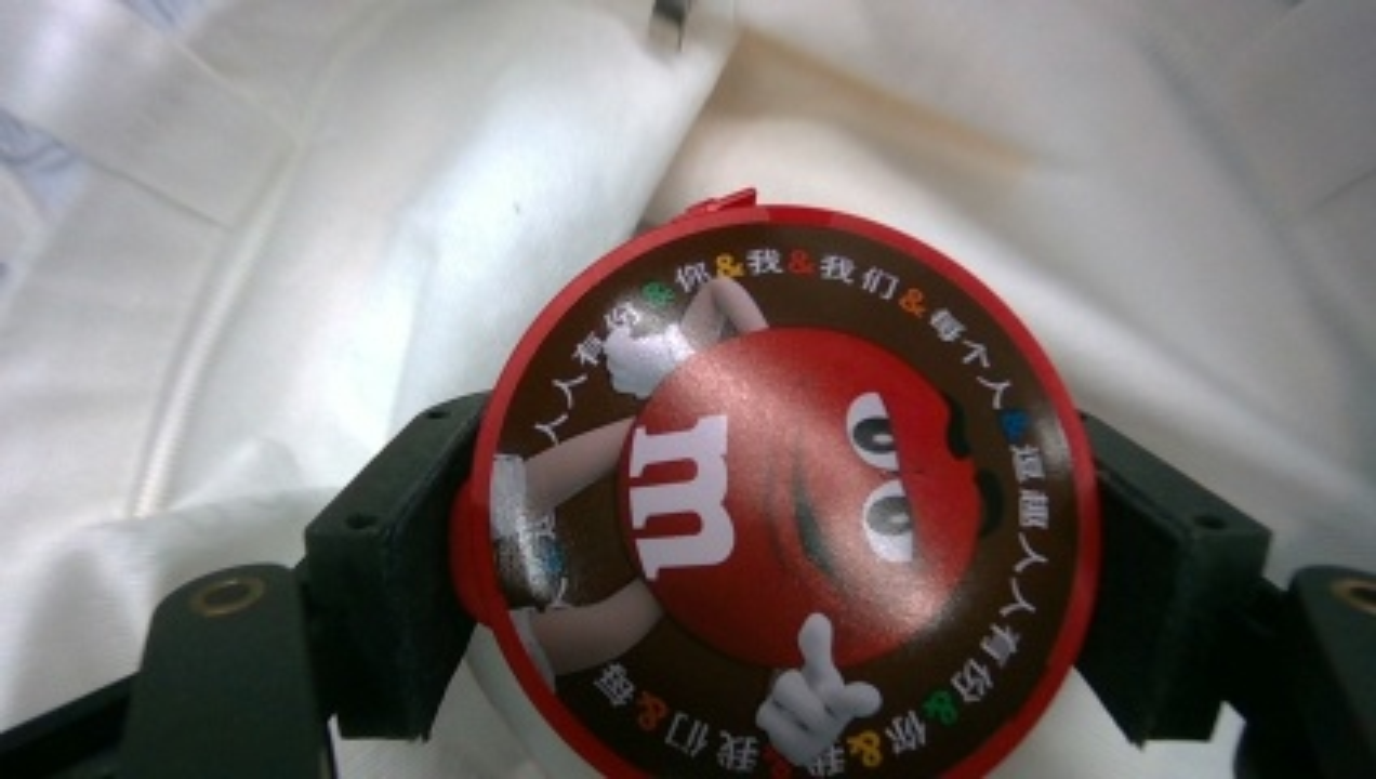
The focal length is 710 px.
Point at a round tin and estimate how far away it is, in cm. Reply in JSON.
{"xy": [777, 511], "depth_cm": 7.5}
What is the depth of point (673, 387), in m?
0.079
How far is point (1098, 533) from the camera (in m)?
0.074
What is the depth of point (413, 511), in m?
0.070
